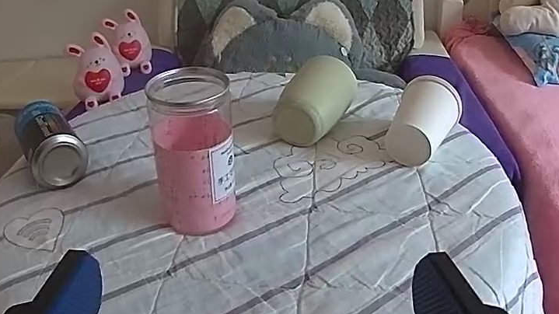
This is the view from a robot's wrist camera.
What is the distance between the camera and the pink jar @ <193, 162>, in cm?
38.4 cm

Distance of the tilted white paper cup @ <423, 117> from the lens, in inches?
19.1 in

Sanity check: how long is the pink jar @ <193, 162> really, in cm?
14.6 cm

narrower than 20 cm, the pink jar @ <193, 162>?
Yes

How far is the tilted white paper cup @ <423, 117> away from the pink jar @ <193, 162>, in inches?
9.9 in

